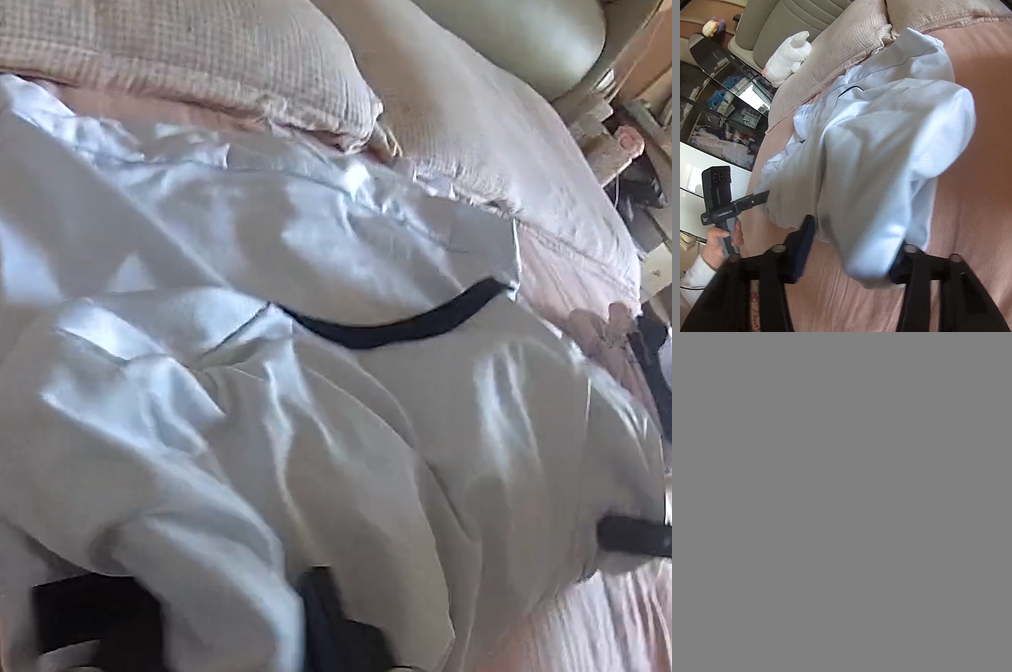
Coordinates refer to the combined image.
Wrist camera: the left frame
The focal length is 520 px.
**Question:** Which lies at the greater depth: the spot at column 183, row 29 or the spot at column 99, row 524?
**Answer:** the spot at column 183, row 29

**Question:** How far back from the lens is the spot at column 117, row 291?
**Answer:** 0.154 m

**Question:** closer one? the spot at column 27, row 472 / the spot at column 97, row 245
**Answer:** the spot at column 27, row 472

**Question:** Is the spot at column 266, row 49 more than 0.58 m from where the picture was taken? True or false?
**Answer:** false

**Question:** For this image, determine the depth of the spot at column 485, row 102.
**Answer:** 0.617 m

